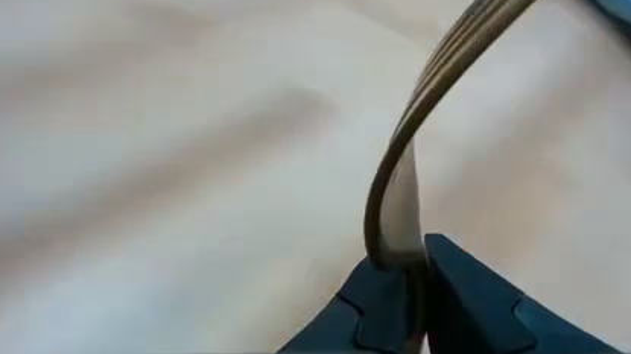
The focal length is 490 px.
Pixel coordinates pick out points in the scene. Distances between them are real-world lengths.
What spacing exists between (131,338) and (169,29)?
0.726 feet

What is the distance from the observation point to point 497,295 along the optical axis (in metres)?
0.073

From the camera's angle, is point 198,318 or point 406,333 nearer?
point 406,333

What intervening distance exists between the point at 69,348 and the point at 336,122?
231 mm

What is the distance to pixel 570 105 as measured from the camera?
52.3cm

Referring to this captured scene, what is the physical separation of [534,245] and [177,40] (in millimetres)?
331

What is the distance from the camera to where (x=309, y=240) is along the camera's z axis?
1.094 ft

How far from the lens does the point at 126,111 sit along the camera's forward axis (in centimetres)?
33.3

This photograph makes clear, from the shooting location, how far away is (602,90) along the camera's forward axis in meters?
0.563

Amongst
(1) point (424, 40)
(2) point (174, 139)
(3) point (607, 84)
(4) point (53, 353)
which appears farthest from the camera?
(3) point (607, 84)

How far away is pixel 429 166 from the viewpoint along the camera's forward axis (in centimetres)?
40.4

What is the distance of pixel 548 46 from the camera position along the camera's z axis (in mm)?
564

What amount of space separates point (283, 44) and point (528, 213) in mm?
257

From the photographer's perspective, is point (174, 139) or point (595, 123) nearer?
point (174, 139)

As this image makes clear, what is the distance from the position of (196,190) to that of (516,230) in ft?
0.858

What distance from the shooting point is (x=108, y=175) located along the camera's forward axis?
30.9 cm

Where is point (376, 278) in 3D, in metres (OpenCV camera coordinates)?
(0.010, 0.017, 0.081)

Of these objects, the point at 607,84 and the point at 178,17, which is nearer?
the point at 178,17

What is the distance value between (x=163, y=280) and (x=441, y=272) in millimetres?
237

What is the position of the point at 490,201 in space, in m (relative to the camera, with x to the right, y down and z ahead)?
(0.151, 0.021, 0.410)

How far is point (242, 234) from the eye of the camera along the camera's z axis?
1.049 feet

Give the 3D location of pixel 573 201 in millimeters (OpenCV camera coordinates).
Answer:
(249, 24, 449)

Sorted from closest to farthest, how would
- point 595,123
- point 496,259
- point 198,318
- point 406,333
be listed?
1. point 406,333
2. point 198,318
3. point 496,259
4. point 595,123
